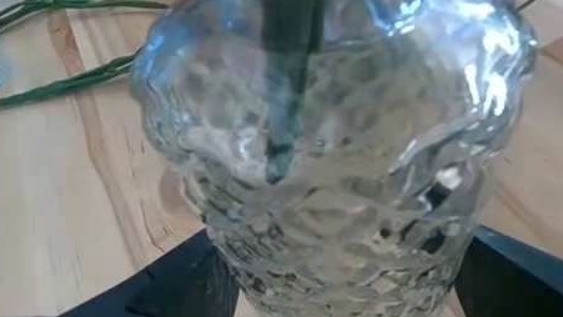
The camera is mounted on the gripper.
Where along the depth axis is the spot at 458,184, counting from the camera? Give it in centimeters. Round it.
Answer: 6 cm
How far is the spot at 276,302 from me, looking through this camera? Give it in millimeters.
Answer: 85 mm
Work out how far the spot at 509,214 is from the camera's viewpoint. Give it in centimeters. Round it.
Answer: 14 cm
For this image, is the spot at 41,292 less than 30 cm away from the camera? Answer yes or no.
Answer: yes
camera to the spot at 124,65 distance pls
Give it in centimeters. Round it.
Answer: 21 cm
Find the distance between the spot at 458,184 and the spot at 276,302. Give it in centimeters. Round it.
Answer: 4 cm
